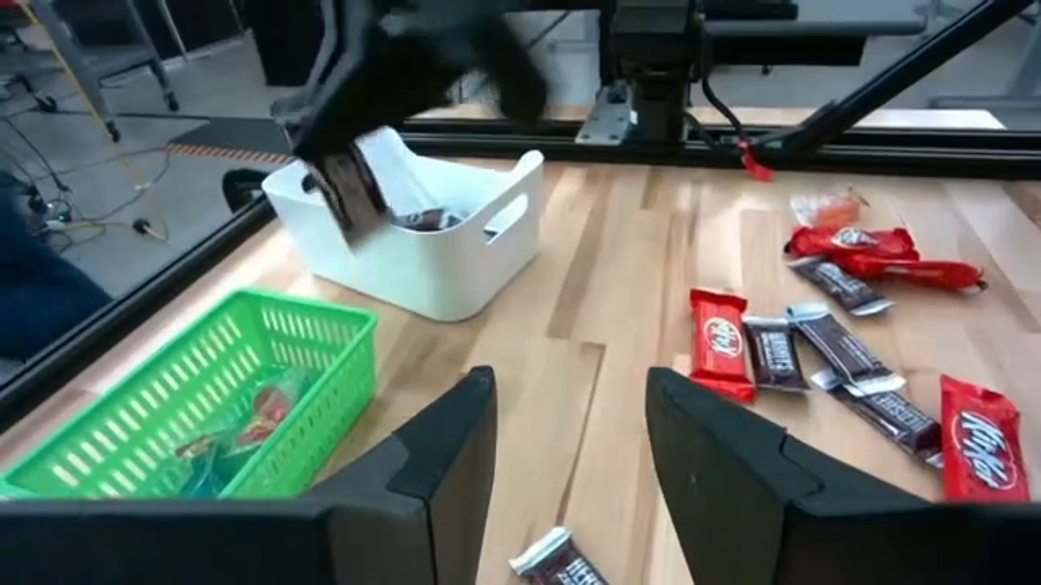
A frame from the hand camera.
Tell me the width of the dark brown candy at [768, 332] in the real world. [centimetres] Answer in a sentence. Answer: The real-world width of the dark brown candy at [768, 332] is close to 2.7 centimetres.
Farther one, the white bin or the red wrapper at [984, 473]? Answer in a sentence. Answer: In terms of distance to the camera, between the white bin and the red wrapper at [984, 473] the larger belongs to the white bin.
Please estimate how far the dark brown candy at [768, 332] lies from the white bin at [435, 273]. [centimetres] Answer in a sentence. Answer: The vector from the dark brown candy at [768, 332] to the white bin at [435, 273] has a length of 21.9 centimetres.
